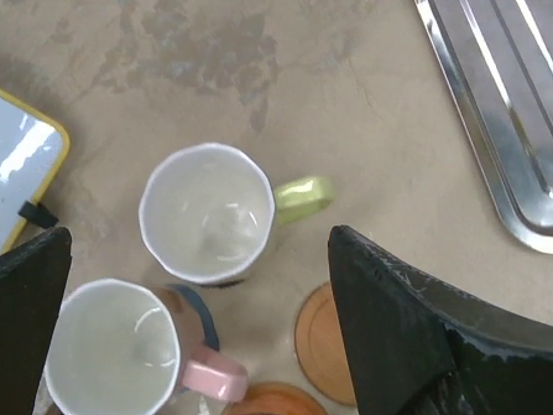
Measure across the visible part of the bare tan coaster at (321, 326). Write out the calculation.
Actual span ≈ 7.2 cm
Opposite edges: (308, 296), (330, 397)
Span in the image = √((330 − 308)² + (397 − 296)²) = 103 px
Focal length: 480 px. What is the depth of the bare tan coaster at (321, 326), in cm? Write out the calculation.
Distance from the camera = focal length × actual span / span in the image = 480 × 7.2 / 103 = 33.6 cm
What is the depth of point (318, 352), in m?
0.355
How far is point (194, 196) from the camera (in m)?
0.341
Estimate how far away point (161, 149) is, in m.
0.427
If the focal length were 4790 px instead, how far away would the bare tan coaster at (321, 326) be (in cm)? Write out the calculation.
Distance from the camera = focal length × actual span / span in the image = 4790 × 7.2 / 103 = 334.8 cm
